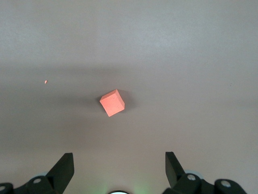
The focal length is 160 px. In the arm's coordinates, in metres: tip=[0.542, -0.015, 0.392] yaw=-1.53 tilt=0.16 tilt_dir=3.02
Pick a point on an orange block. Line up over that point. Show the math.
Orange block: pixel (113, 103)
Where the gripper would land: (128, 83)
Error right in the picture ≈ -0.050 m
Error up in the picture ≈ -0.055 m
Picture right, in the arm's axes = (cos(yaw), sin(yaw)) = (cos(-1.53), sin(-1.53)) = (0.041, -0.999)
Picture up, in the arm's axes = (-sin(yaw), cos(yaw)) = (0.999, 0.041)
Move = error right × picture right + error up × picture up = -0.050 × (0.041, -0.999) + (-0.055) × (0.999, 0.041) = (-0.057, 0.048) m
New position = tip + move = (0.542, -0.015) + (-0.057, 0.048) = (0.485, 0.033) m
Length of the move = √((-0.057)² + 0.048²) = 0.075 m
Lined up already (within 0.02 m)? 0.075 ≥ 0.02, so no
